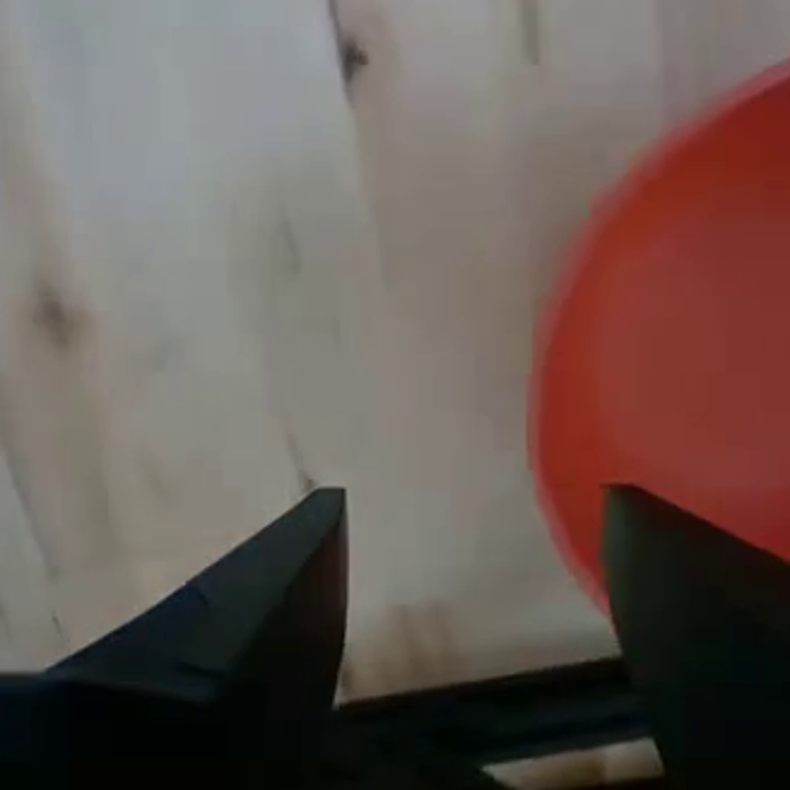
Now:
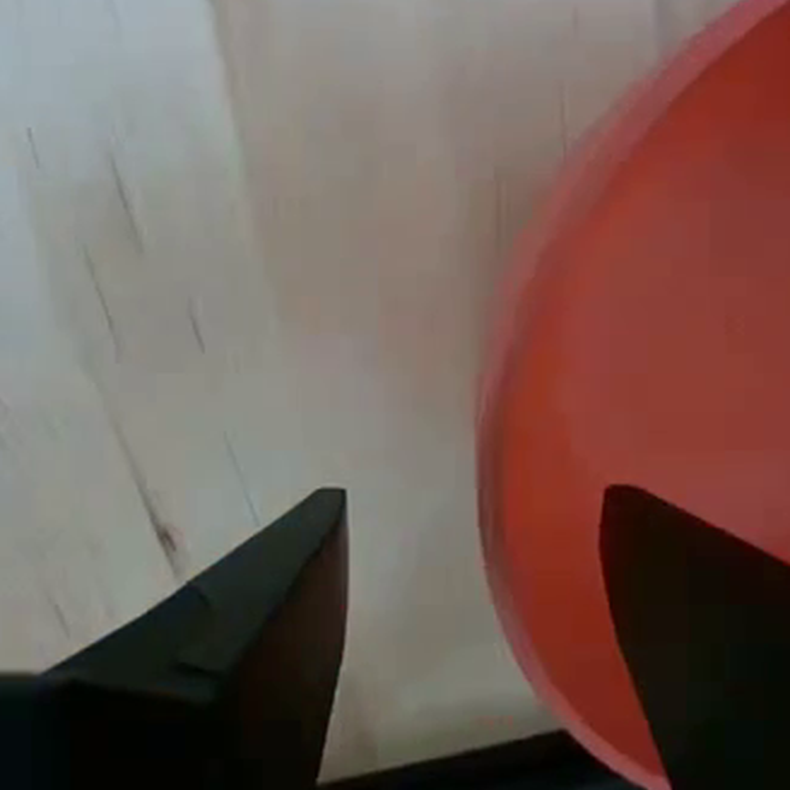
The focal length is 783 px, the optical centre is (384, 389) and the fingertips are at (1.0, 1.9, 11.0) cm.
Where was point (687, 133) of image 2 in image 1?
[681, 186]
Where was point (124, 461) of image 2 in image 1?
[280, 429]
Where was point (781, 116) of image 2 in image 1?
[757, 181]
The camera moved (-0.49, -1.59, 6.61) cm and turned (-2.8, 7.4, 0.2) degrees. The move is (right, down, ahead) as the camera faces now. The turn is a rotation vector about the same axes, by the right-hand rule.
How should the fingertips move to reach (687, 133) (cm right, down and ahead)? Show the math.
In image 1: (681, 186)
Lens distortion: small
Without the rotation = (681, 186) rotated by (2.8, -7.4, -0.2) degrees = (573, 153)
Parallax in x = 573 - 687 = -114 px
Pixels from centre = 573 - 384 = 189 px
Depth = (focal length * move right - pixels from centre * move ahead) / parallax = (783 * (-0.49) - 189 * 6.61) / (-114) = (-383.67 - 1249.29) / (-114) = -1632.96 / (-114) = 14.3 cm
Right of the camera = (x - centre x) * depth / focal length = (687 - 384) * 14.3 / 783 = 5.5 cm
Down from the camera = (y - centre y) * depth / focal length = (133 - 389) * 14.3 / 783 = -4.7 cm
Offset = (right, down, depth) - fingertips = (5.5, -4.7, 14.3) - (1.0, 1.9, 11.0) = (4.5, -6.6, 3.3) cm
Is that point where the fingertips would close? no
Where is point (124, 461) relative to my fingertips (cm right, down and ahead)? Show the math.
In image 1: (280, 429)
Lens distortion: small
Without the rotation = (280, 429) rotated by (2.8, -7.4, -0.2) degrees = (175, 392)
Parallax in y = 392 - 461 = -69 px
Pixels from centre = 392 - 389 = 3 px
Depth = (focal length * move down - pixels from centre * move ahead) / parallax = (783 * (-1.59) - 3 * 6.61) / (-69) = (-1244.97 - 19.83) / (-69) = -1264.8 / (-69) = 18.3 cm
Right of the camera = (x - centre x) * depth / focal length = (124 - 384) * 18.3 / 783 = -6.1 cm
Down from the camera = (y - centre y) * depth / focal length = (461 - 389) * 18.3 / 783 = 1.7 cm
Offset = (right, down, depth) - fingertips = (-6.1, 1.7, 18.3) - (1.0, 1.9, 11.0) = (-7.1, -0.2, 7.3) cm
Is that point where the fingertips would close? no
